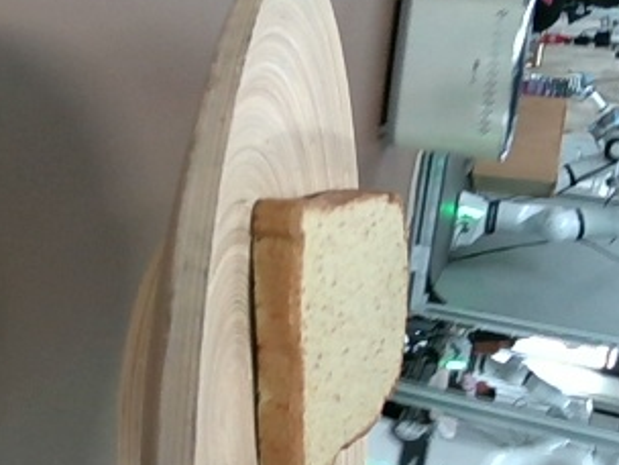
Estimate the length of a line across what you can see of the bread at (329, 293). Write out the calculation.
Actual size: about 10.5 cm
Endpoints: (327, 192), (333, 461)
Size in the image = sqrt((333 - 327)^2 + (461 - 192)^2) = 269 px
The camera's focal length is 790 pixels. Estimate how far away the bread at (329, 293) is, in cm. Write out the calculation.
Depth = focal length * actual size / size in the image = 790 * 10.5 / 269 = 30.8 cm
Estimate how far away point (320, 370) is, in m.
0.291
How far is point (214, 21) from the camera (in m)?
0.513
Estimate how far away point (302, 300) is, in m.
0.274
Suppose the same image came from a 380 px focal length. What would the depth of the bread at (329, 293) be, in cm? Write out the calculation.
Depth = focal length * actual size / size in the image = 380 * 10.5 / 269 = 14.8 cm
